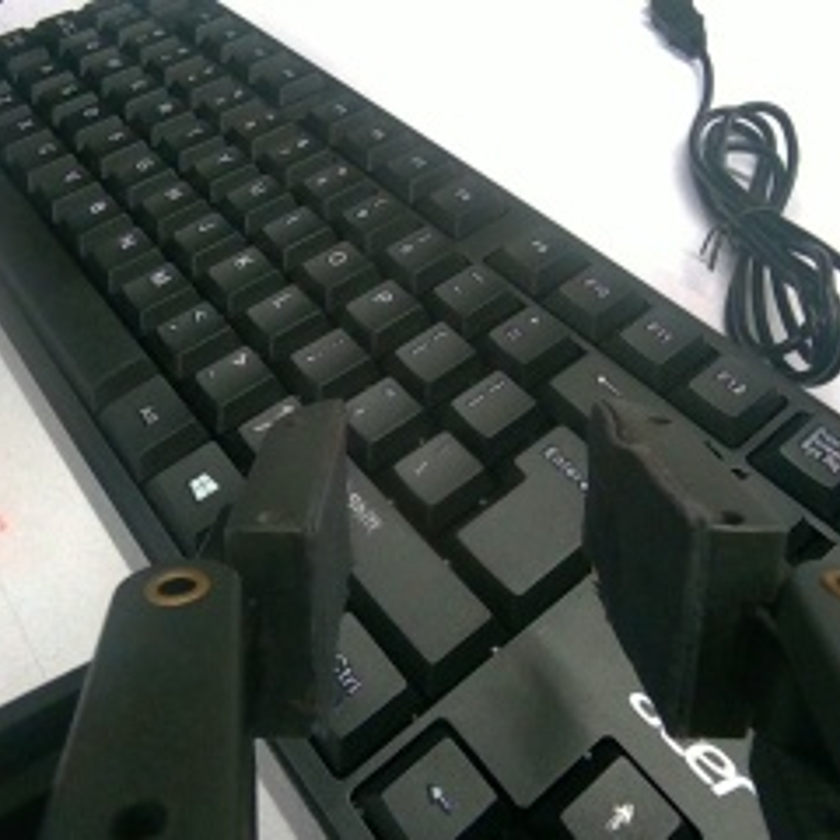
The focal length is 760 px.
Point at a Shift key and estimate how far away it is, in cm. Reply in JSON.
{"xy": [425, 617], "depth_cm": 13.2}
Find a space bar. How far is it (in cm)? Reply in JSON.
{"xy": [99, 358], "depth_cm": 17.5}
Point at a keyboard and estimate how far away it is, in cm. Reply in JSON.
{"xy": [246, 257], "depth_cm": 19.1}
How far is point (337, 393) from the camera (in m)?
0.165
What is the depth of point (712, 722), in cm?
7.5
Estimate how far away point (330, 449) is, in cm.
8.9
